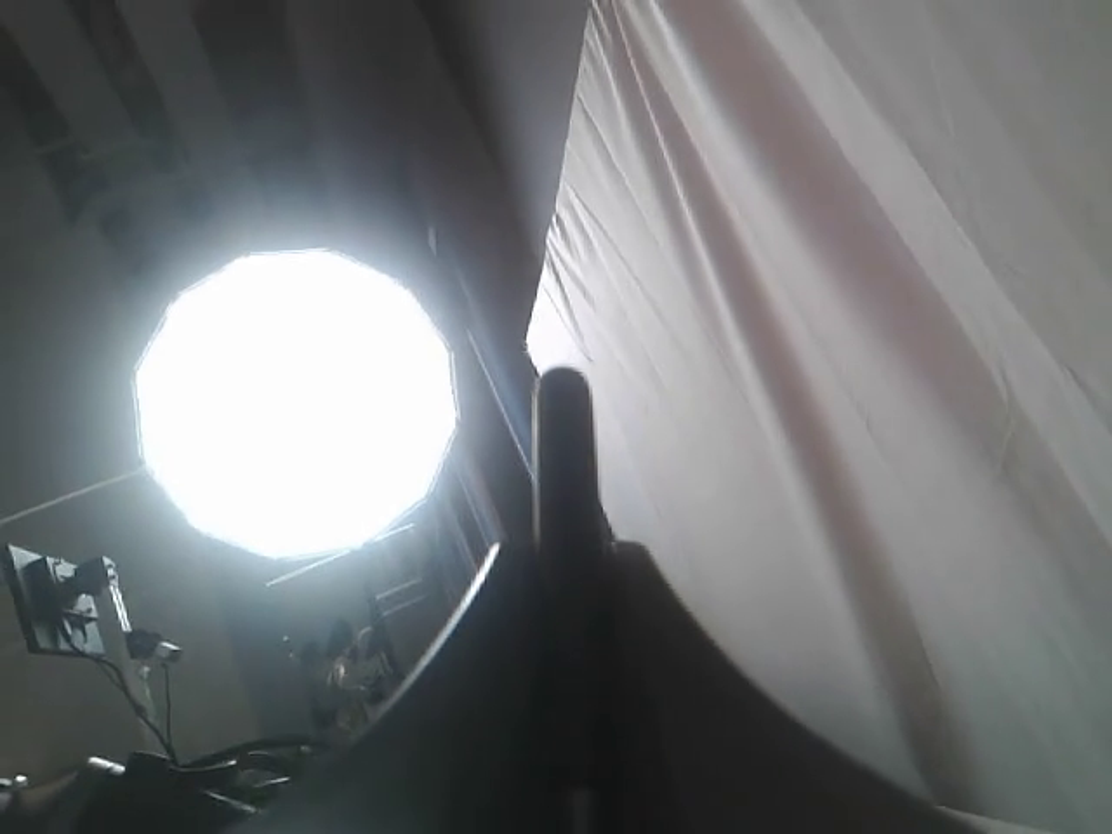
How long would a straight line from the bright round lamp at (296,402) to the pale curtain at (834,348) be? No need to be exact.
2.0 metres.
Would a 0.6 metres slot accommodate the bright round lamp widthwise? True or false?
False.
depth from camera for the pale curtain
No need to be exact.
0.8 metres.
